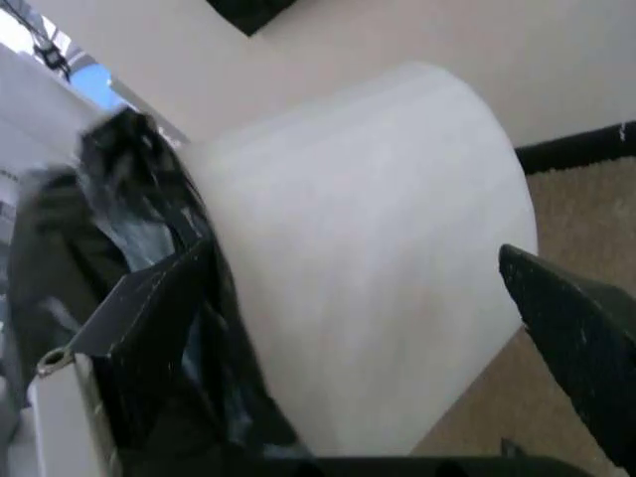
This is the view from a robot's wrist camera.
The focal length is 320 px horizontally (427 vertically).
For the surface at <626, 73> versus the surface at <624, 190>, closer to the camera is the surface at <626, 73>.
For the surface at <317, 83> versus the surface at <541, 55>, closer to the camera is the surface at <541, 55>.
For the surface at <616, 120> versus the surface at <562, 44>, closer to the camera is the surface at <562, 44>.
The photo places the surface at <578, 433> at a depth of 40.0 cm.
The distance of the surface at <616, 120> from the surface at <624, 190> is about 7.6 cm.
